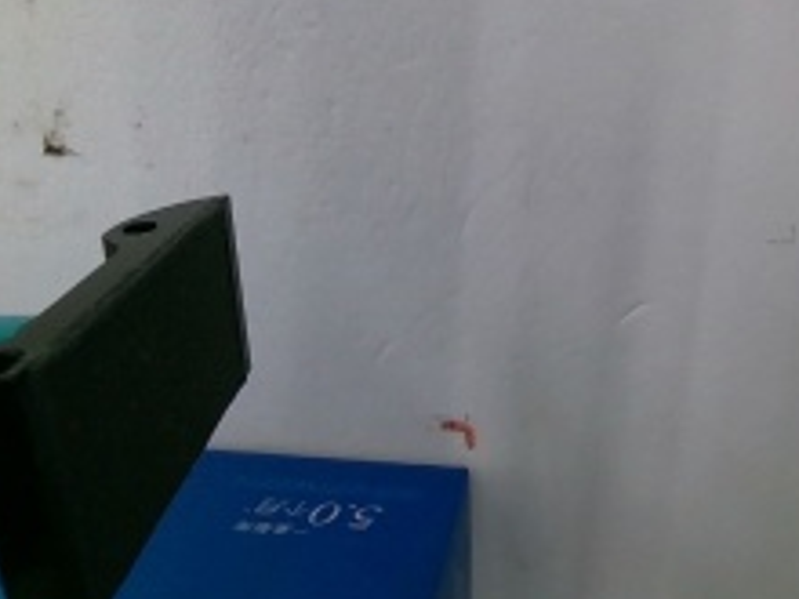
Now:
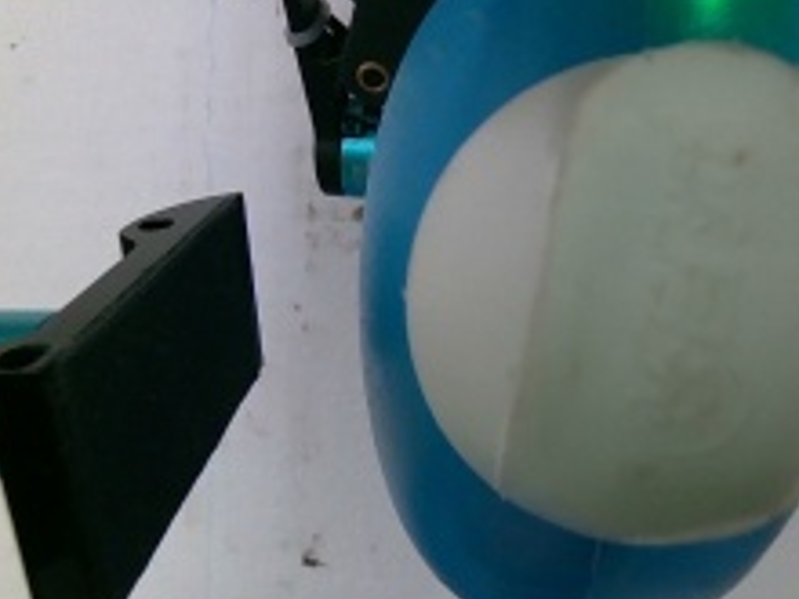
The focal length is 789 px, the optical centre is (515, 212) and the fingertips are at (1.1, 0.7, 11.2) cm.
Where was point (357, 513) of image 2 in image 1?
[109, 77]
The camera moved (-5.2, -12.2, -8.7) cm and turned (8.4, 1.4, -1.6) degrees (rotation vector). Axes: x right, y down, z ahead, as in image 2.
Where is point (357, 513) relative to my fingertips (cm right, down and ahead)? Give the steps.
Match in image 1: (109, 77)
Lens distortion: small
Corrected for the turn = (109, 77) rotated by (-8.4, -1.4, 1.6) degrees = (93, 182)
Shift in y = 182 − 513 = -331 px
Pixels from centre = 182 − 212 = -30 px
Depth = (focal length × move down − pixels from centre × move ahead) / shift = (789 × (-12.2) − (-30) × (-8.7)) / (-331) = (-9625.8 − 261) / (-331) = -9886.8 / (-331) = 29.9 cm
Right of the camera = (x − centre x) × depth / focal length = (357 − 515) × 29.9 / 789 = -6.0 cm
Down from the camera = (y − centre y) × depth / focal length = (513 − 212) × 29.9 / 789 = 11.4 cm
Offset = (right, down, depth) − fingertips = (-6.0, 11.4, 29.9) − (1.1, 0.7, 11.2) = (-7.1, 10.7, 18.7) cm
Between the fingers? no
